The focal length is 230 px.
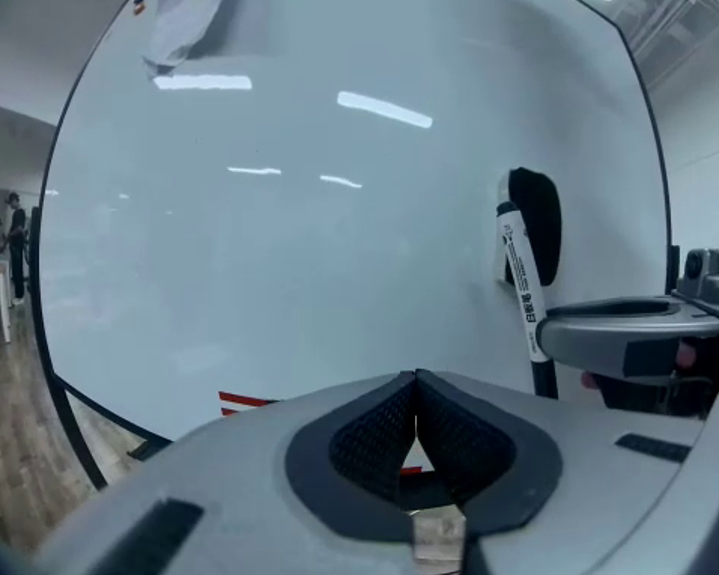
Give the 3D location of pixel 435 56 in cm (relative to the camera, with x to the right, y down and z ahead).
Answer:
(7.4, -26.5, 17.3)

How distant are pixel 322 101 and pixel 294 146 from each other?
5.7 centimetres

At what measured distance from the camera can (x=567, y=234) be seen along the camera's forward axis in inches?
7.70

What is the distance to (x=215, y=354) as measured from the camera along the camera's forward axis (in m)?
0.226

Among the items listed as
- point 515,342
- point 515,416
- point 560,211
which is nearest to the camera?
point 515,416

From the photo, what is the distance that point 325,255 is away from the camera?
208 millimetres

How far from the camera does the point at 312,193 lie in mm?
202

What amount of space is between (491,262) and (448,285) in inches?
2.03

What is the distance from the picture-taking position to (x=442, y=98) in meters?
0.181

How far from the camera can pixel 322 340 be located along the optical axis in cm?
21.9

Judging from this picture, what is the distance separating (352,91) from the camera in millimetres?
185

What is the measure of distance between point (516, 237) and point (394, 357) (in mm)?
155

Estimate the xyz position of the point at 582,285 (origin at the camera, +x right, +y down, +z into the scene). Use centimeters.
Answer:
(27.8, 0.6, 20.3)

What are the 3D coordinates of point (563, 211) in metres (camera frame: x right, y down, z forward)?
(0.239, -0.087, 0.192)

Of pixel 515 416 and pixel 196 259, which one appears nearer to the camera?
pixel 515 416

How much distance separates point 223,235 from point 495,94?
33.7cm

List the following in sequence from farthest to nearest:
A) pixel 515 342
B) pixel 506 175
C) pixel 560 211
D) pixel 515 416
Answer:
pixel 515 342
pixel 506 175
pixel 560 211
pixel 515 416

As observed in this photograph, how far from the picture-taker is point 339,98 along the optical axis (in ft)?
0.614

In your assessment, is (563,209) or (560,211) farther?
(563,209)

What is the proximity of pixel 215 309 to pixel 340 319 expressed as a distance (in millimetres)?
127

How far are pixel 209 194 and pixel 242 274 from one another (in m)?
0.088

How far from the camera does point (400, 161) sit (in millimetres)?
194

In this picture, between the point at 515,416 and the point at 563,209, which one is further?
the point at 563,209
